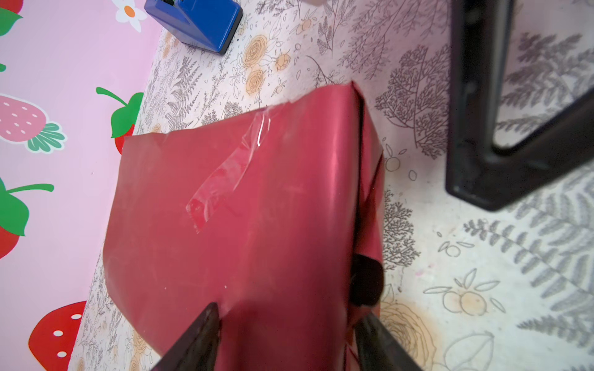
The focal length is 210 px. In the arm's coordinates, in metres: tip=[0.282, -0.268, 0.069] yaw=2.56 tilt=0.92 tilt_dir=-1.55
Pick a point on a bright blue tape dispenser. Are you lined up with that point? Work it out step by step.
Bright blue tape dispenser: at (203, 22)
Spot straight below the gripper: (286, 315)
Offset right in the image: about -0.139 m
Offset up in the image: about 0.283 m
Image right, in the arm's axes = (cos(yaw), sin(yaw)) = (cos(2.56), sin(2.56)) = (-0.836, 0.549)
Image up, in the arm's axes = (-sin(yaw), cos(yaw)) = (-0.549, -0.836)
Move = offset right * image right + offset up * image up = -0.139 * (-0.836, 0.549) + 0.283 * (-0.549, -0.836) = (-0.039, -0.313) m
Goal = tip + move = (0.282, -0.268) + (-0.039, -0.313) = (0.243, -0.581) m
Distance to move = sqrt((-0.039)^2 + (-0.313)^2) = 0.315 m
Lined up (within 0.02 m)? 0.315 >= 0.02, so no
